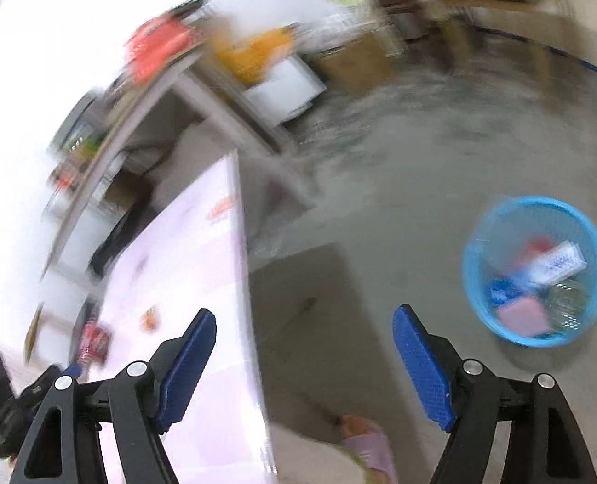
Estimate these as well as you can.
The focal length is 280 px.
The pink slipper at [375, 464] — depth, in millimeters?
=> 438 millimeters.
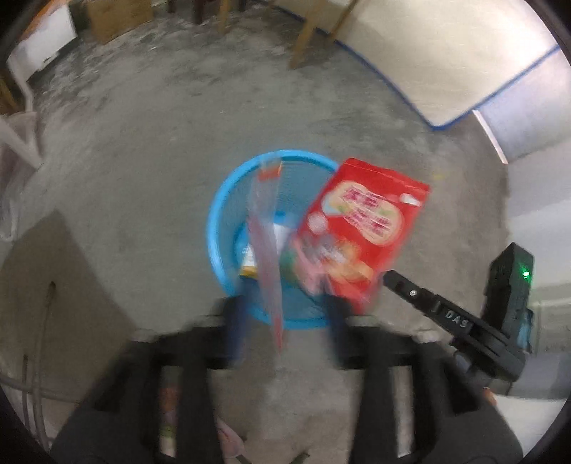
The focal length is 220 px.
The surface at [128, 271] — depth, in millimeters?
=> 389 millimeters.
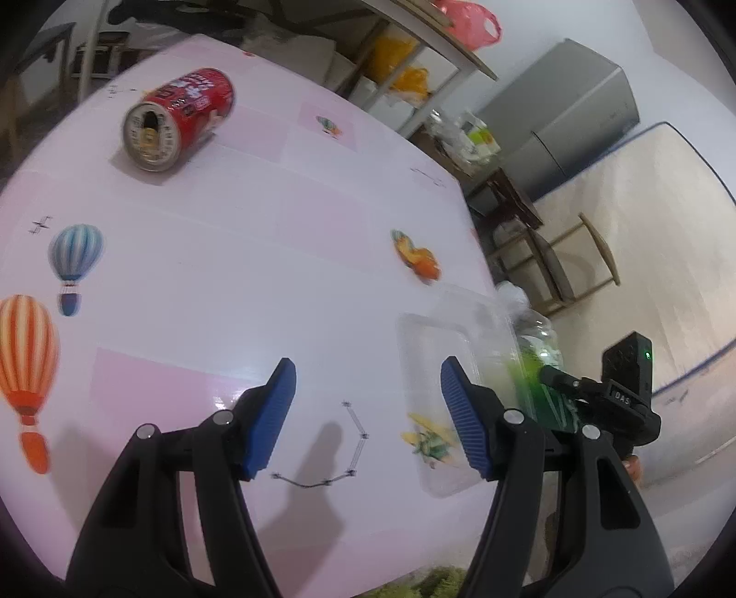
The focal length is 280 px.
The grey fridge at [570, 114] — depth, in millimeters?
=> 1143 millimeters.
